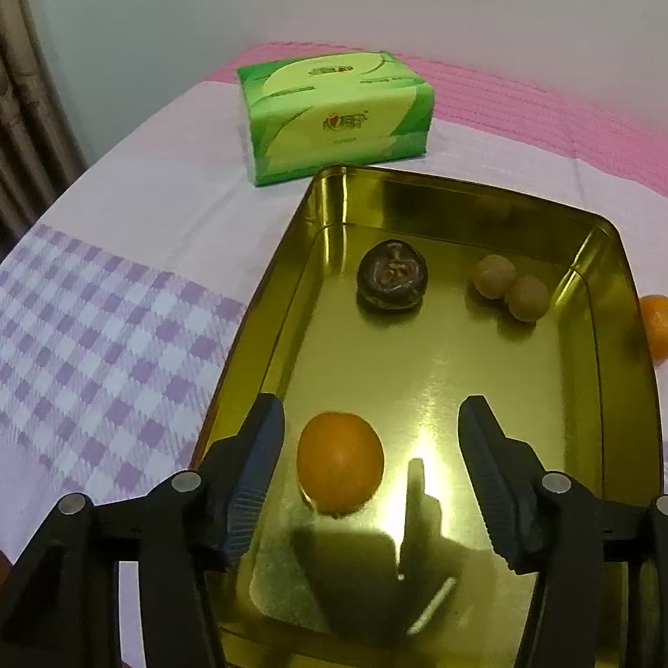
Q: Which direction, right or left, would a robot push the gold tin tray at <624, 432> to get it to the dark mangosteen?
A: Left.
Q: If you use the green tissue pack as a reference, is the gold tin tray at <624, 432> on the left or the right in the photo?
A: Right.
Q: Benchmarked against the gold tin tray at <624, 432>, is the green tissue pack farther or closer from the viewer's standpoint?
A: Farther.
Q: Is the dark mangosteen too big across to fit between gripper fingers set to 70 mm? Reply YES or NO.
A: NO.
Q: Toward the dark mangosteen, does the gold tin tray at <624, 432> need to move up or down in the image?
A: Up.
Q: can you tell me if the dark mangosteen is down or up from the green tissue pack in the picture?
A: Down.
